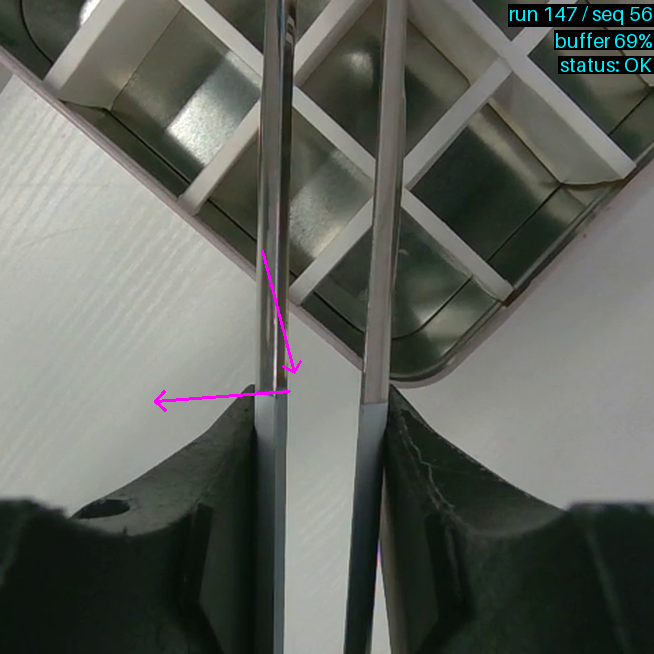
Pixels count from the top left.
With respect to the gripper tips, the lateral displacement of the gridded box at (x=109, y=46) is 0.060 meters left.
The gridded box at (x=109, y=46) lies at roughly 0.166 meters from the camera.
